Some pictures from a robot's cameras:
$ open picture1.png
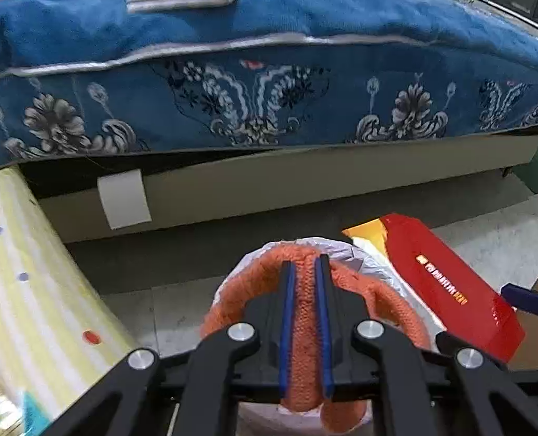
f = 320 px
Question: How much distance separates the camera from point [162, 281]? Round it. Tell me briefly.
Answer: Approximately 70 cm.

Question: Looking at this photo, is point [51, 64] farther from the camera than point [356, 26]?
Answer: nope

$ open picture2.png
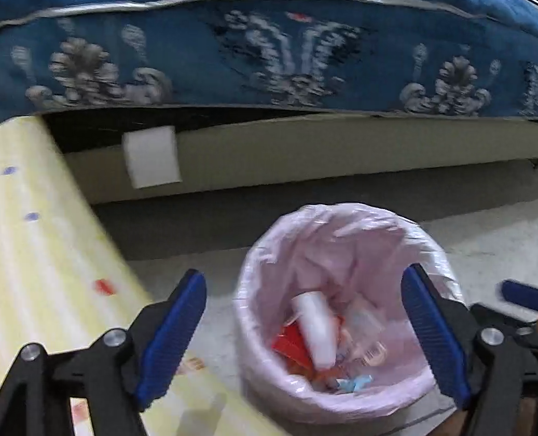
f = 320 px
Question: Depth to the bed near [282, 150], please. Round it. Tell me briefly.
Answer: Looks like 57 cm.

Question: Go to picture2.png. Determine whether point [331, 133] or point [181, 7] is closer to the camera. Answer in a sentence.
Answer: Point [181, 7] is nearer.

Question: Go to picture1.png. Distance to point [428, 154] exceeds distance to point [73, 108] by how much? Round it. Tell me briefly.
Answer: Something like 32 cm.

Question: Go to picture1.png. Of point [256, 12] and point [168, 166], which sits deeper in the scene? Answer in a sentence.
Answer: Point [168, 166] is farther.

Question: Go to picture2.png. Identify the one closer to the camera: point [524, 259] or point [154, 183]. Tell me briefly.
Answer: Point [154, 183], by the look of it.

